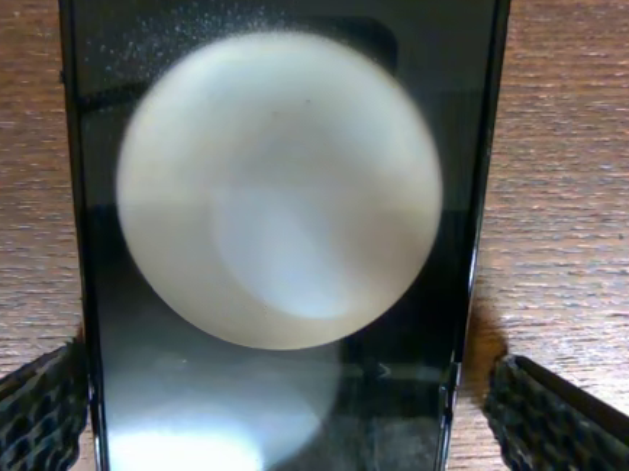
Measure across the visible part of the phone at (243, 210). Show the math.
Physical size ≈ 7.7 cm
Opposite edges: (76, 210), (481, 210)
Size in the image = 481 - 76 = 405 px
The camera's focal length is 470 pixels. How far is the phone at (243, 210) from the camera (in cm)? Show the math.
Depth = focal length × physical size / size in the image = 470 × 7.7 / 405 = 8.9 cm
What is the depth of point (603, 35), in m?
0.08
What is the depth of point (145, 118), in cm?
8.3
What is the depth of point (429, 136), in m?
0.09
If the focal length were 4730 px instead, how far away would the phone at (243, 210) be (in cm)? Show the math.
Depth = focal length × physical size / size in the image = 4730 × 7.7 / 405 = 89.9 cm
